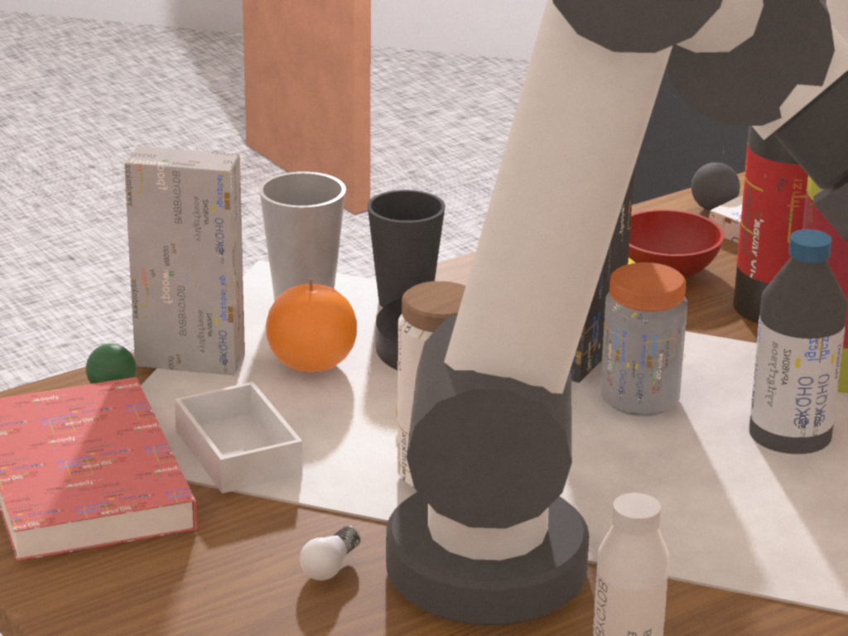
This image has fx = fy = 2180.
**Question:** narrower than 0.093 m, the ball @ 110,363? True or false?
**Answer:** True.

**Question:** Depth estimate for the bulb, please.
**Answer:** Around 1.49 m.

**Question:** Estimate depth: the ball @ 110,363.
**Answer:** Around 1.70 m.

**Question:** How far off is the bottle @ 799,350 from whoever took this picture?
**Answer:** Around 1.62 m.

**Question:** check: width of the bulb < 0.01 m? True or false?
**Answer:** False.

